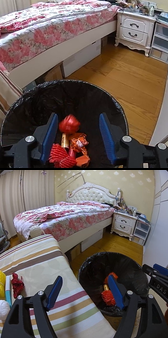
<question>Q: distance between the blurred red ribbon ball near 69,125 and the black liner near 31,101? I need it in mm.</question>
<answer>It's about 117 millimetres.</answer>
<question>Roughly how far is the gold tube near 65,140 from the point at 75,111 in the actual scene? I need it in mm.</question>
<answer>roughly 92 millimetres</answer>
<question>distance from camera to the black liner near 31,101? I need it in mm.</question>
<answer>290 millimetres or so.</answer>
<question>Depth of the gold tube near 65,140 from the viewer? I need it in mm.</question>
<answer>It's 289 millimetres away.</answer>
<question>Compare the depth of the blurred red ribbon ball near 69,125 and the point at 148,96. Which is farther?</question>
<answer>My answer is the point at 148,96.</answer>
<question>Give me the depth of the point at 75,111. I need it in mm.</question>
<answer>It's 346 millimetres away.</answer>
